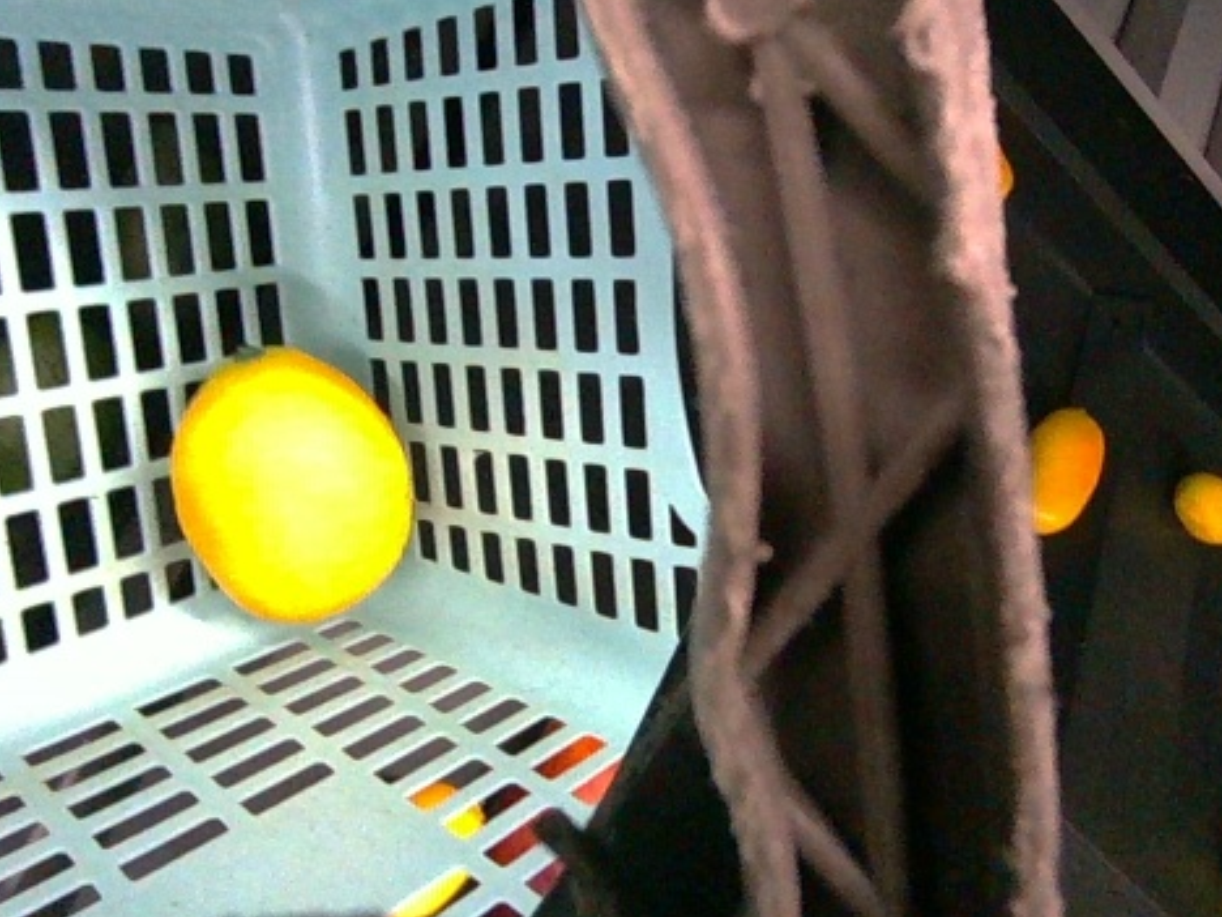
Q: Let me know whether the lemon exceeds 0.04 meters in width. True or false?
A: true
